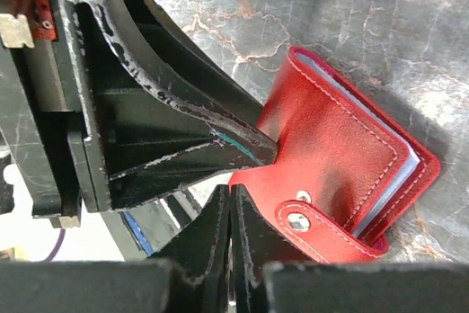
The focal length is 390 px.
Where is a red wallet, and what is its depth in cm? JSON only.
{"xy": [351, 172], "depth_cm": 15.4}
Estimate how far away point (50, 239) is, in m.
0.661
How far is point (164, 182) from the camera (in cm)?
16.9
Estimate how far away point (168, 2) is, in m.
0.265
